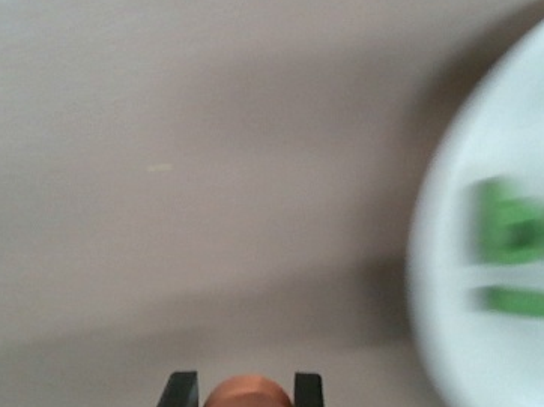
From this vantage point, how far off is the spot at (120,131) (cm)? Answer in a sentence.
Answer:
Measured from the camera, the spot at (120,131) is 20.1 cm away.
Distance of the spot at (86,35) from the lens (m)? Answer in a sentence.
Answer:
The distance from the camera to the spot at (86,35) is 0.192 m.
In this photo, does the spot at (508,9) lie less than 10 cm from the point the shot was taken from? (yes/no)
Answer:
no
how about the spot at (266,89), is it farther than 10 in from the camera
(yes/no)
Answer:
no
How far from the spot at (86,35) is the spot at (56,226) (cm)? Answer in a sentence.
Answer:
From the spot at (56,226) to the spot at (86,35) it is 6.8 cm.
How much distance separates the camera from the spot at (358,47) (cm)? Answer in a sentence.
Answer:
Seen from the camera, the spot at (358,47) lies at a depth of 19.6 cm.
